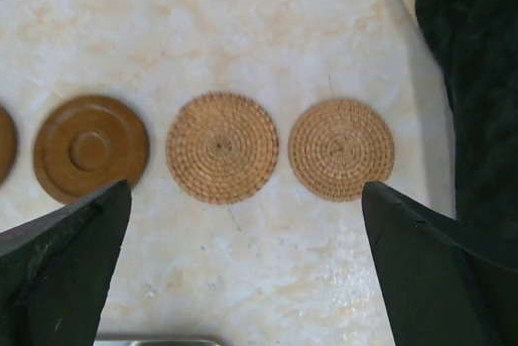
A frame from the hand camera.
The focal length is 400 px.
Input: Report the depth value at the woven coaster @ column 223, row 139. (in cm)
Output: About 37.8 cm.
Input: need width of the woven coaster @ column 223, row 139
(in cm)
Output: About 10.7 cm.
